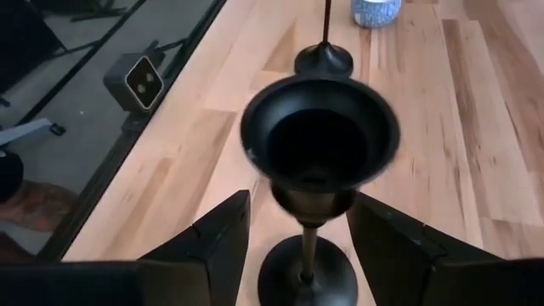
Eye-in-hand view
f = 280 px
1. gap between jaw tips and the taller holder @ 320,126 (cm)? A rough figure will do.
3 cm.
